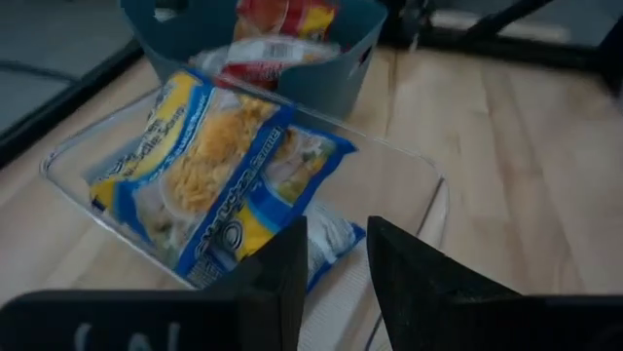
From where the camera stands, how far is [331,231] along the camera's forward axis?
0.252 m

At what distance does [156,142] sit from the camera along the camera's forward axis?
0.225 m

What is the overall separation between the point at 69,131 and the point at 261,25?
9.97 inches

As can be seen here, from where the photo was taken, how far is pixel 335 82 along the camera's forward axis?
295 mm

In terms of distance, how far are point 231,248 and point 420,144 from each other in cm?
26.5

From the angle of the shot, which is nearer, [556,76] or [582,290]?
[582,290]

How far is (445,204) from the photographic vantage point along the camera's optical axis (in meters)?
0.320

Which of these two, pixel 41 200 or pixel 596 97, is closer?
pixel 41 200

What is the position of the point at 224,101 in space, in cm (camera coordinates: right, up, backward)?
(-6.5, 5.5, -22.7)

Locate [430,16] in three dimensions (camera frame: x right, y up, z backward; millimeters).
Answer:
(206, 287, -552)

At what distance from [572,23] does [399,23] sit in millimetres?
365

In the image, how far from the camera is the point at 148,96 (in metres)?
0.406

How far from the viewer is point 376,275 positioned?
0.095m

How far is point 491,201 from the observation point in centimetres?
32.6

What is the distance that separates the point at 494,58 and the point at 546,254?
1.259ft

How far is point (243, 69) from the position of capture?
292 millimetres

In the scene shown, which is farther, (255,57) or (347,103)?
(347,103)

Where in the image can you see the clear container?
(419, 161)
